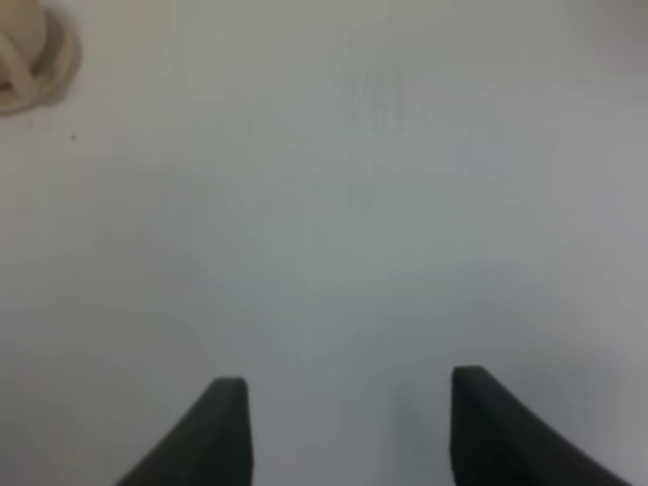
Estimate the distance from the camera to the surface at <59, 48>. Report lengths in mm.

450 mm

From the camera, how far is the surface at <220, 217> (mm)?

418 mm

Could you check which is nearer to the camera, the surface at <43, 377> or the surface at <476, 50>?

the surface at <43, 377>

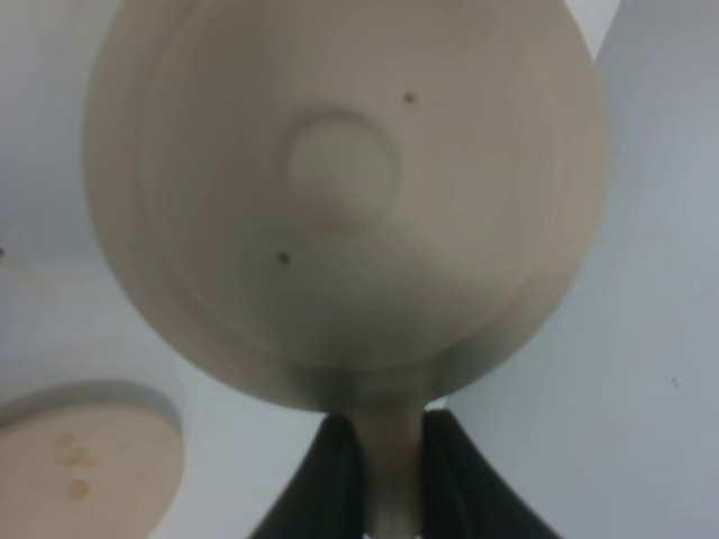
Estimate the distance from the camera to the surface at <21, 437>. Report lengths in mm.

212 mm

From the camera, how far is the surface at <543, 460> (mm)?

460 mm

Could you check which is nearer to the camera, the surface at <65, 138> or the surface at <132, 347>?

the surface at <65, 138>

